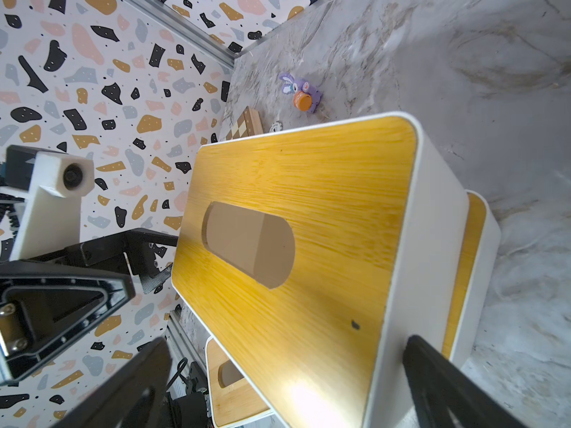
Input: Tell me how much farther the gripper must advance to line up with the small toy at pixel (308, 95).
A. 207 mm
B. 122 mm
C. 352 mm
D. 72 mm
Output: C
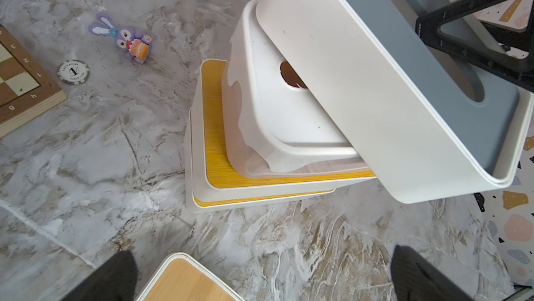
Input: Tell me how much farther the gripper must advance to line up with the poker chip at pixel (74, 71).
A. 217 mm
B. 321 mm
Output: B
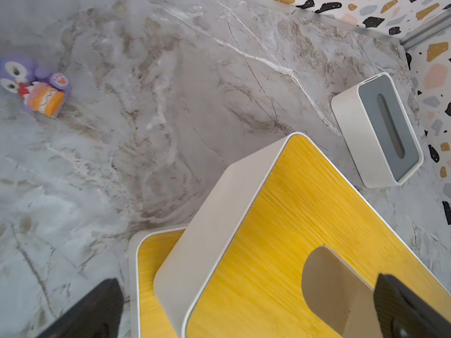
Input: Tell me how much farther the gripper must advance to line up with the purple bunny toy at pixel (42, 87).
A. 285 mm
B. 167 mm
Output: B
